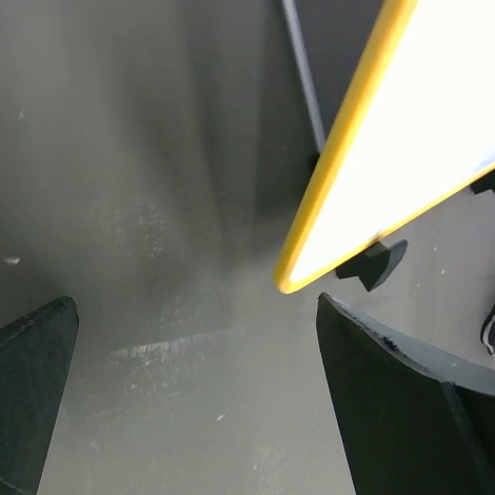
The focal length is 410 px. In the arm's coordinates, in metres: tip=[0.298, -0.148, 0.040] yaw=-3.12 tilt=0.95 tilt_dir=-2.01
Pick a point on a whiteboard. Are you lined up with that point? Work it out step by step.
Whiteboard: at (431, 116)
Going straight down, the gripper lands at: (162, 296)
Offset right in the image ≈ 0.067 m
Offset up in the image ≈ 0.067 m
Image right, in the arm's axes = (cos(yaw), sin(yaw)) = (cos(-3.12), sin(-3.12)) = (-1.000, -0.022)
Image up, in the arm's axes = (-sin(yaw), cos(yaw)) = (0.022, -1.000)
Move = offset right · image right + offset up · image up = 0.067 · (-1.000, -0.022) + 0.067 · (0.022, -1.000) = (-0.066, -0.068) m
Target = tip + move = (0.298, -0.148) + (-0.066, -0.068) = (0.232, -0.216) m
Length of the move = √((-0.066)² + (-0.068)²) = 0.095 m
Lined up (within 0.02 m)? 0.095 ≥ 0.02, so no
